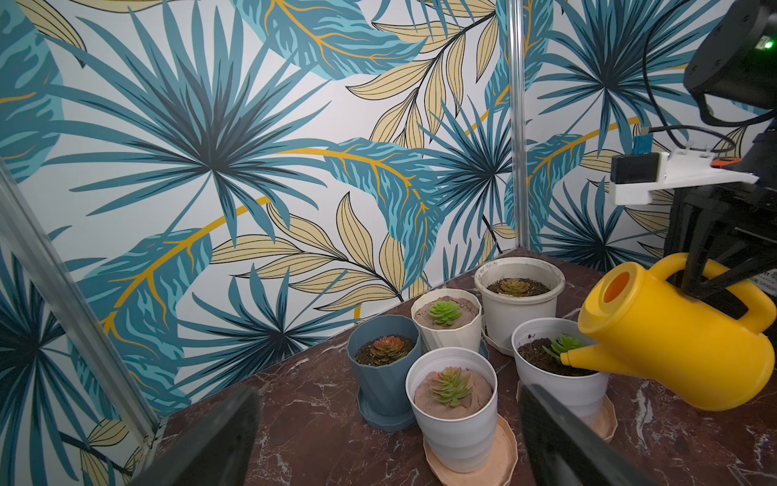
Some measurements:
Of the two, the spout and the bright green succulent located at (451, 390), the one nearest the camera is the spout.
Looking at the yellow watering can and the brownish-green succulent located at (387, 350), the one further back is the brownish-green succulent.
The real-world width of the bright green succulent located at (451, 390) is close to 5.7 centimetres.
